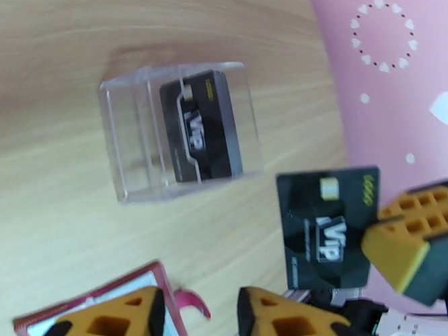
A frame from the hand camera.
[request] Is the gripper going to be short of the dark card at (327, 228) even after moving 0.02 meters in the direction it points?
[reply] yes
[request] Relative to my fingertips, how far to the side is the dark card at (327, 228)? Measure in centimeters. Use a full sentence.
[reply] To line the gripper up with the dark card at (327, 228), it needs to move 6.7 centimeters right.
